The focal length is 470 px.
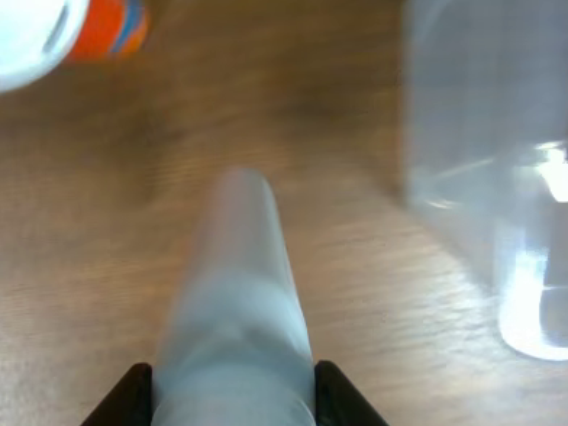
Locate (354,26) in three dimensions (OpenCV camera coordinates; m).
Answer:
(0.030, -0.081, 0.208)

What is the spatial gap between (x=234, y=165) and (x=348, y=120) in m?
0.056

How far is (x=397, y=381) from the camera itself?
10.62 inches

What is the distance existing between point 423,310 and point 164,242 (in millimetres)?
142

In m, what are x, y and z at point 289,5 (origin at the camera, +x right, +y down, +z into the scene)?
(0.002, -0.088, 0.201)

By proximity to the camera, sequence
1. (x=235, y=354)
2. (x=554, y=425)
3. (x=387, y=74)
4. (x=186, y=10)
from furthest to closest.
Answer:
(x=554, y=425) > (x=387, y=74) > (x=186, y=10) > (x=235, y=354)

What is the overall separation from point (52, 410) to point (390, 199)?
0.210 metres

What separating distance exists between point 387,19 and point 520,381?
21.7 centimetres

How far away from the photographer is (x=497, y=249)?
0.831ft

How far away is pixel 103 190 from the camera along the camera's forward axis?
21.1cm

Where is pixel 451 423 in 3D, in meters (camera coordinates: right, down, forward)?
(0.099, 0.125, 0.286)

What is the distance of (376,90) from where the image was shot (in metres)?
0.218

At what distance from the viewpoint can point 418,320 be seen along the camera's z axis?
0.851 ft

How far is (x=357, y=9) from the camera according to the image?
0.206m

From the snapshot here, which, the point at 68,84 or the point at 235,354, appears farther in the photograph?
the point at 68,84

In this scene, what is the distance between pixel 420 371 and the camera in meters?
0.270

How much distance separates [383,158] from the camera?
229 millimetres

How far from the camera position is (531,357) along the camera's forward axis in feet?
0.915

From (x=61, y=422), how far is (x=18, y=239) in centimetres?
10.7

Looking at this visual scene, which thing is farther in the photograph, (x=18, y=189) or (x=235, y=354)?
(x=18, y=189)

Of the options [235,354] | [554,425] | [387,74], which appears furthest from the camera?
[554,425]

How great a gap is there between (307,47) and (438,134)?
0.244 feet
